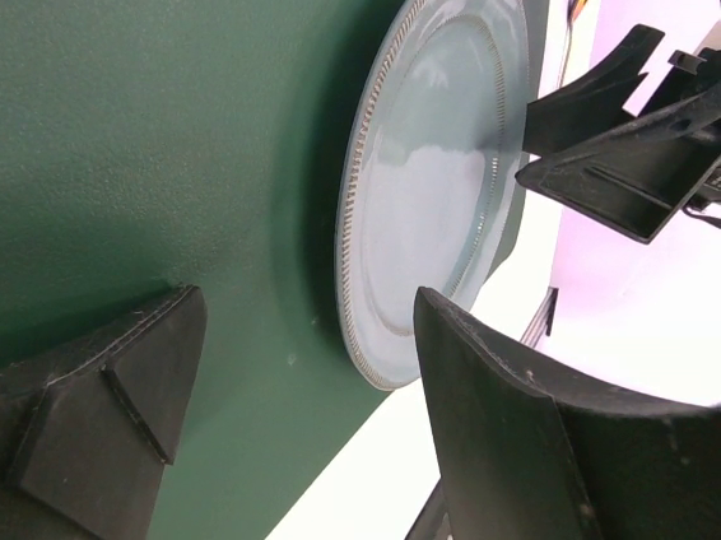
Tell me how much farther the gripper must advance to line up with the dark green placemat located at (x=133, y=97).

21 mm

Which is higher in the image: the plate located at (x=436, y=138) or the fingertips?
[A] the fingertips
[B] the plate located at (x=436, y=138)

[B]

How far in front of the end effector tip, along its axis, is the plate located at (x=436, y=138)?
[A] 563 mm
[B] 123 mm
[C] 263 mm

[B]

